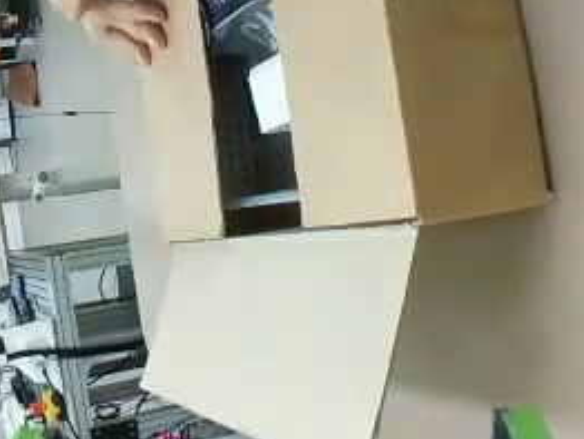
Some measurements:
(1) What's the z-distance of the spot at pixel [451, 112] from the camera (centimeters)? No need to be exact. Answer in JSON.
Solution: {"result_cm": 43}
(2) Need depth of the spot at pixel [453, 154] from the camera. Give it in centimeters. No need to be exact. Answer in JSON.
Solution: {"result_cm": 43}
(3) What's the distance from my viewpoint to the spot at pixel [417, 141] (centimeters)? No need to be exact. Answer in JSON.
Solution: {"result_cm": 42}
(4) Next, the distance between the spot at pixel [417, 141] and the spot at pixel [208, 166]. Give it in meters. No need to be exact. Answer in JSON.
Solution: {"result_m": 0.25}
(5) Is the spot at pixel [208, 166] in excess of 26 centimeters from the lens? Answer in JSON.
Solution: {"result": true}
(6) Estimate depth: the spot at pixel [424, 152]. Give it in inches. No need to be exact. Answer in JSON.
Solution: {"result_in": 16}
